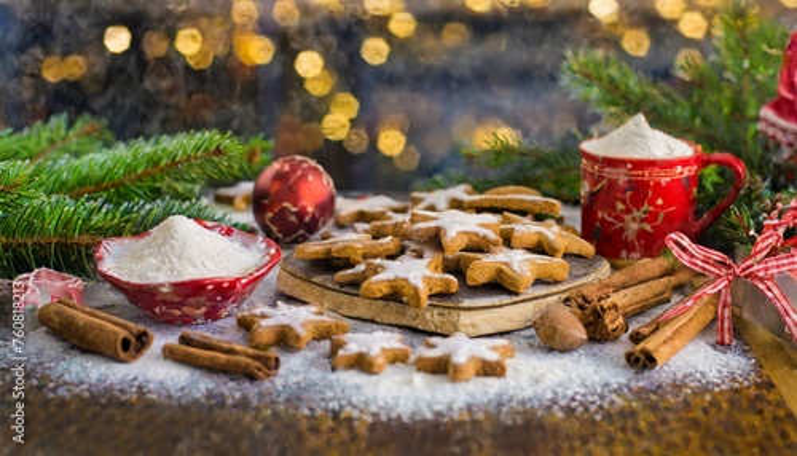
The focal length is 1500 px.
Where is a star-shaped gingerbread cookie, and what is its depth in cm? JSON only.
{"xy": [400, 279], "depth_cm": 97.6}
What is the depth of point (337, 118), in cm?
138.0
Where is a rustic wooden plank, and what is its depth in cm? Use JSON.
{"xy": [440, 308], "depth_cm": 97.4}
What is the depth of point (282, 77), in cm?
136.4
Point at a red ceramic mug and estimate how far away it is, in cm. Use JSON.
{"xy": [647, 201], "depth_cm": 107.9}
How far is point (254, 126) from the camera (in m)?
1.382
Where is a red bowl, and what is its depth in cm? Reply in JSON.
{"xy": [190, 290], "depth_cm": 96.1}
